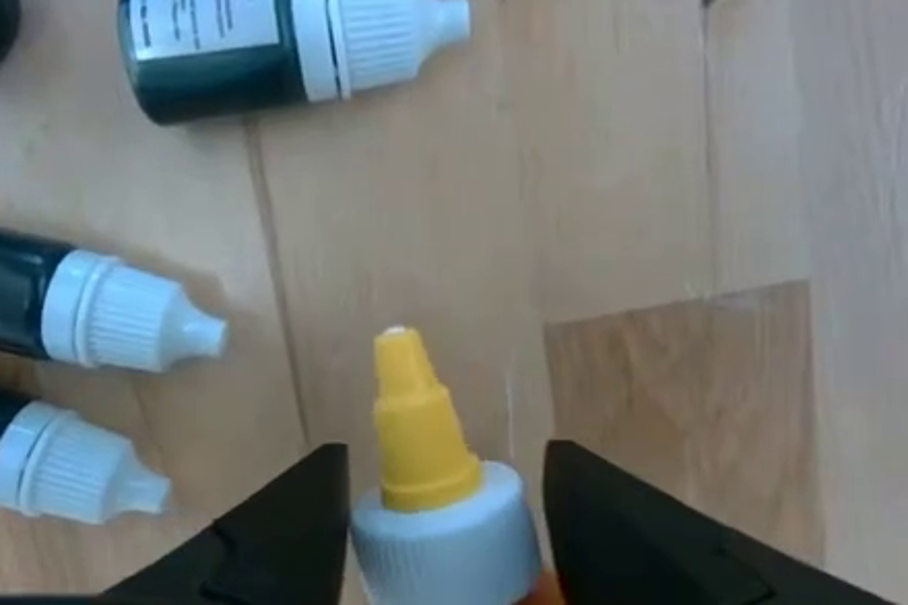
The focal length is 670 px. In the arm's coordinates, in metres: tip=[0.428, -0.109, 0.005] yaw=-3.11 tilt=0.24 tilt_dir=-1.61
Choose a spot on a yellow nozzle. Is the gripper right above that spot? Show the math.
Yellow nozzle: pixel (424, 436)
Where the gripper would land: (452, 475)
Gap right in the picture ≈ -0.006 m
Gap up in the picture ≈ 0.010 m
Picture right, in the arm's axes = (cos(yaw), sin(yaw)) = (cos(-3.11), sin(-3.11)) = (-1.000, -0.032)
Picture up, in the arm's axes = (-sin(yaw), cos(yaw)) = (0.032, -1.000)
Move = gap right * picture right + gap up * picture up = -0.006 * (-1.000, -0.032) + 0.010 * (0.032, -1.000) = (0.006, -0.010) m
New position = tip + move = (0.428, -0.109) + (0.006, -0.010) = (0.434, -0.119) m
Length of the move = sqrt(0.006^2 + (-0.010)^2) = 0.012 m
Lined up (within 0.02 m)? 0.012 < 0.02, so yes
